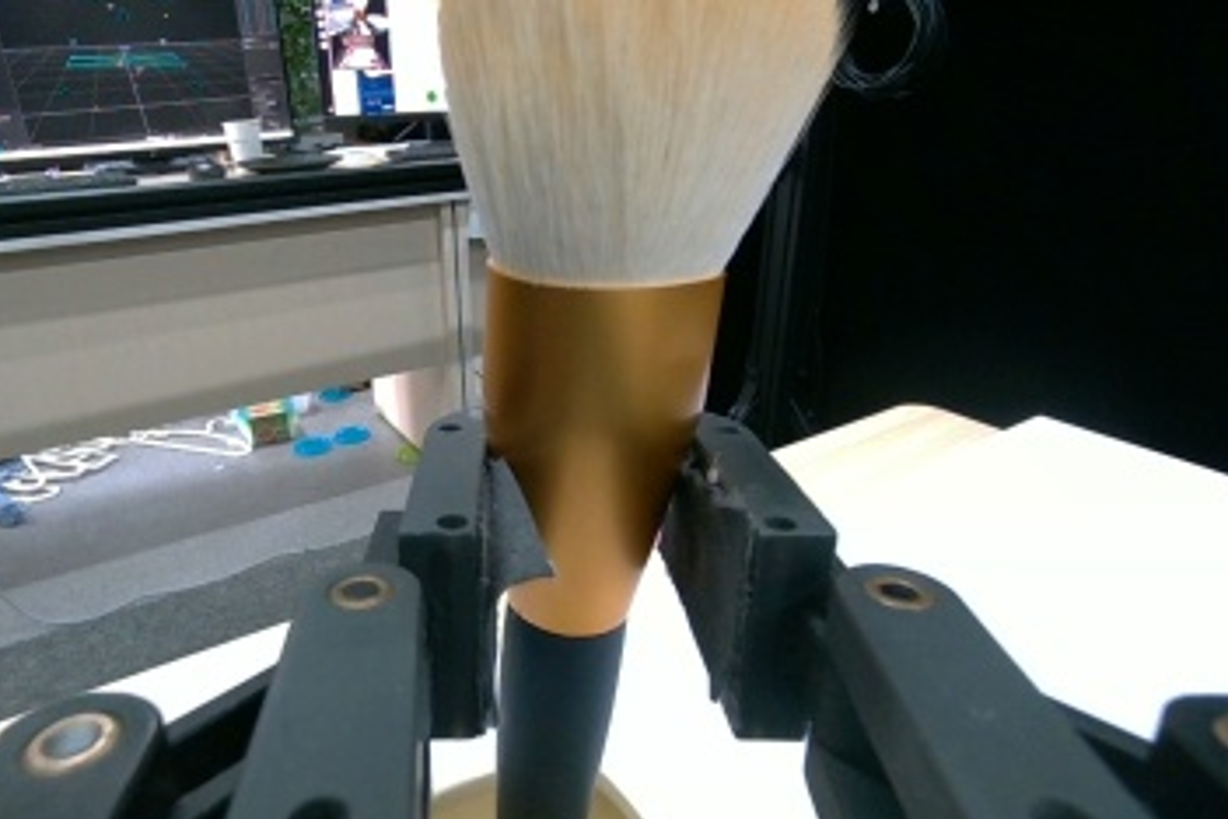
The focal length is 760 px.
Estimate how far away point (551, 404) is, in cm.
9.0
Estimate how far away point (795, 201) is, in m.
1.312
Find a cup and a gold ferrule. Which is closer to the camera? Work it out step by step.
Cup: at (239, 131), depth ≈ 149.2 cm
Gold ferrule: at (600, 348), depth ≈ 8.6 cm
Depths: 8.6 < 149.2
Closer: gold ferrule
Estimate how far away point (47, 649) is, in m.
1.322
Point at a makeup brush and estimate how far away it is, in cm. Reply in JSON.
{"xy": [631, 103], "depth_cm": 7.4}
